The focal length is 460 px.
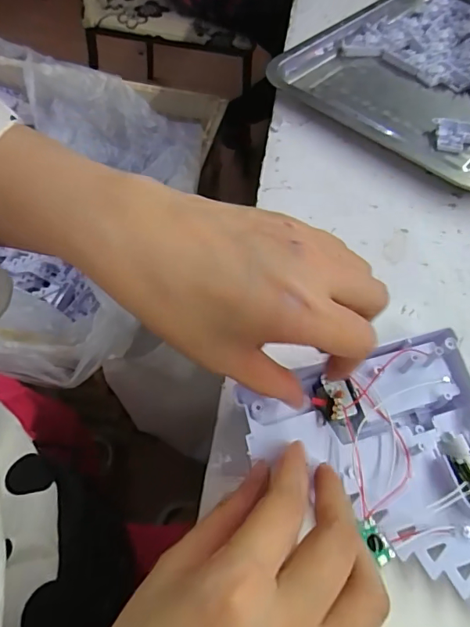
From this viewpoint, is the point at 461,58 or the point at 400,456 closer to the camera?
the point at 400,456

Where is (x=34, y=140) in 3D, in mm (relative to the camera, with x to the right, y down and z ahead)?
(-109, -95, 247)

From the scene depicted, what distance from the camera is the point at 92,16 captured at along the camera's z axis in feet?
3.502

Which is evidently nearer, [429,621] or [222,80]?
[429,621]

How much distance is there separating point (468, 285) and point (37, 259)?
2.560 ft

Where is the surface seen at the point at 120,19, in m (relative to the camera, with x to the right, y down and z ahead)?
(-0.284, -0.729, 1.063)

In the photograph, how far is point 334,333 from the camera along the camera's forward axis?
0.194m

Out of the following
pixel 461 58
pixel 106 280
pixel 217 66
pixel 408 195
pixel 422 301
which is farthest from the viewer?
pixel 217 66

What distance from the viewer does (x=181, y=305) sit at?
0.636 feet

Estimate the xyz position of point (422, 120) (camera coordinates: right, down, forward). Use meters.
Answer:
(0.181, -0.186, 0.411)

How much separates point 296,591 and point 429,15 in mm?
607

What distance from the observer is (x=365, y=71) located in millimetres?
458

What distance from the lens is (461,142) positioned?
1.298 feet

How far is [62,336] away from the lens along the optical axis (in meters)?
0.629

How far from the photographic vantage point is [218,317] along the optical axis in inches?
7.62

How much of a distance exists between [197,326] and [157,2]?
1236 millimetres

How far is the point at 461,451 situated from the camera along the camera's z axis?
0.258 metres

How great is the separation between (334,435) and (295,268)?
0.116 metres

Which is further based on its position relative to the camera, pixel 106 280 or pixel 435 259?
pixel 435 259

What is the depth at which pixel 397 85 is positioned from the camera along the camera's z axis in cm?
44.5

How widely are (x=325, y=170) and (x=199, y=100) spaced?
66.3 cm

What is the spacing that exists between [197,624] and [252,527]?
0.116 ft

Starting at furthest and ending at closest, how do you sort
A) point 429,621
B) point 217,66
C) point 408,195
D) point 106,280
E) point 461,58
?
1. point 217,66
2. point 461,58
3. point 408,195
4. point 429,621
5. point 106,280
